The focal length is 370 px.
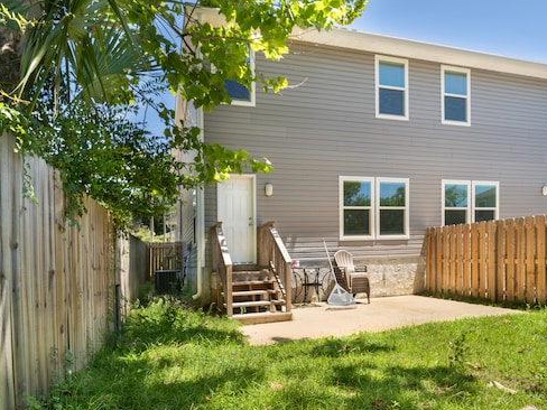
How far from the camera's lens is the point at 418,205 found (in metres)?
9.39

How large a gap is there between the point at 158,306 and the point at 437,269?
6.53 metres

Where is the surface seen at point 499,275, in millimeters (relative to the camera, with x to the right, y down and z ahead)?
(4574, 1421, 7696)

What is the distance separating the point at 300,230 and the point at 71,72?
638cm

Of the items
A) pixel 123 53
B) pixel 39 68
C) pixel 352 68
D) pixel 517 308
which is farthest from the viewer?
pixel 352 68

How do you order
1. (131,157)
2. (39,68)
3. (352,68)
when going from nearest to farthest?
(39,68) → (131,157) → (352,68)

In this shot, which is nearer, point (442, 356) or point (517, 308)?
point (442, 356)

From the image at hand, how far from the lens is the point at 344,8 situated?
3980 millimetres

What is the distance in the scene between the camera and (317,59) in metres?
8.50

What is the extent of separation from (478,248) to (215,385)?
708 centimetres

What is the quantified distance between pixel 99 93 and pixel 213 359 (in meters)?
2.83

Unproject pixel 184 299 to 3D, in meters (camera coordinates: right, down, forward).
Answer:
(-1.81, 1.92, 7.55)

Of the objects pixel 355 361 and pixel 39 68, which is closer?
pixel 39 68

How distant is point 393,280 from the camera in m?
9.11

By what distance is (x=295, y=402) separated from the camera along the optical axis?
277 centimetres

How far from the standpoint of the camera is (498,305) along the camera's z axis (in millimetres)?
7466

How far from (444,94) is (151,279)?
433 inches

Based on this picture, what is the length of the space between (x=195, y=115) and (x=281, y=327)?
4714 mm

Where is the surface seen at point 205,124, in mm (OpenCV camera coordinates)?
(-1378, -1622, 7528)

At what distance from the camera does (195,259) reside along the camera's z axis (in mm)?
8157

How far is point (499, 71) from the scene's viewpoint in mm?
9885

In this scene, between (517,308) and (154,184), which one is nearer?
(154,184)

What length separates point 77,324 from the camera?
3048 millimetres
